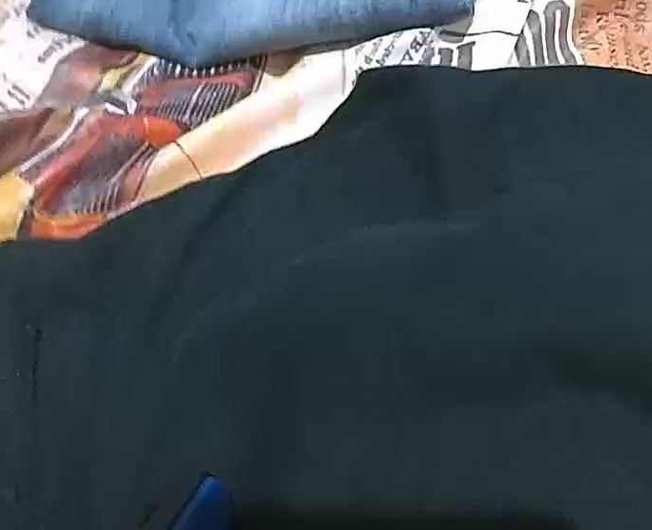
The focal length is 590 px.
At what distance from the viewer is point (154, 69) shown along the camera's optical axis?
283 mm

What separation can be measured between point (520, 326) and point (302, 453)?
54 mm

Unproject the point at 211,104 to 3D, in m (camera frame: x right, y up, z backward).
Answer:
(-0.058, 0.076, -0.274)

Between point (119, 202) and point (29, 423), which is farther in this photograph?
point (119, 202)

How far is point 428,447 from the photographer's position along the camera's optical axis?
0.369 feet

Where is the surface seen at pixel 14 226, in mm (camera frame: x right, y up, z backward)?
(-132, 18, -221)

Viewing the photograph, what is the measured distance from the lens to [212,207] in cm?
16.7

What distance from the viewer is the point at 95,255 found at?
16.7 cm

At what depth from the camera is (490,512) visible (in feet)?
0.331

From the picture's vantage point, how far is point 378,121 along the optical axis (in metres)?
0.180

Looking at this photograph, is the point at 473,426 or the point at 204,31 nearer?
the point at 473,426

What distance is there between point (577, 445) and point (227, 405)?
0.257 feet

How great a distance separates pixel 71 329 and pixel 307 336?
7.4 centimetres

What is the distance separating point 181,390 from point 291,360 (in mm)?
31

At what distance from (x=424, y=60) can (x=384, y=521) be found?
194mm

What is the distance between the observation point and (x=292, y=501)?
0.380 ft

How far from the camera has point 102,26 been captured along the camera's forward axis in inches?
11.06

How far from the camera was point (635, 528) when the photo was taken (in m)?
0.092

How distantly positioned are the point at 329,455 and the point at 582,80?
13.7 cm

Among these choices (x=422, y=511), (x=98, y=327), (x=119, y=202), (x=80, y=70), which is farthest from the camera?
(x=80, y=70)

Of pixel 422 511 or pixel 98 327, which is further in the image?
pixel 98 327

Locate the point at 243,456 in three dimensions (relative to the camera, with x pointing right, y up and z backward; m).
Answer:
(-0.020, -0.042, -0.126)

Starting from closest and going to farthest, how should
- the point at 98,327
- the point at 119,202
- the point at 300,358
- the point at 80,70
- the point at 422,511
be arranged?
the point at 422,511 → the point at 300,358 → the point at 98,327 → the point at 119,202 → the point at 80,70
